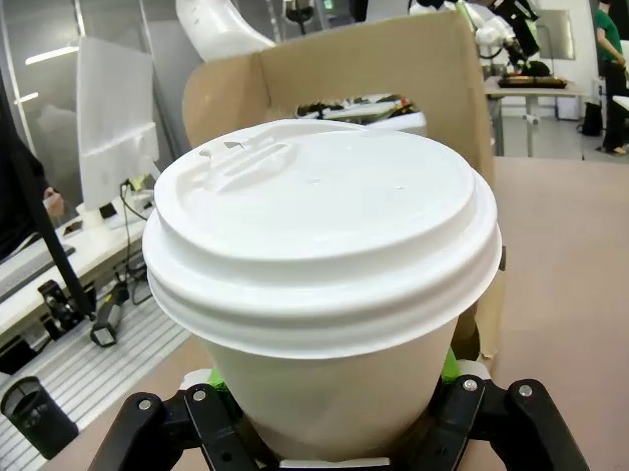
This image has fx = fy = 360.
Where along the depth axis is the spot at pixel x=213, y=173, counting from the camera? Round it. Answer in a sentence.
The camera is 9 cm from the spot at pixel x=213, y=173.
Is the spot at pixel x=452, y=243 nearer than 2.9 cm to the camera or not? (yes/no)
no
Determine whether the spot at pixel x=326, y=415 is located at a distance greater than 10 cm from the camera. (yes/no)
no
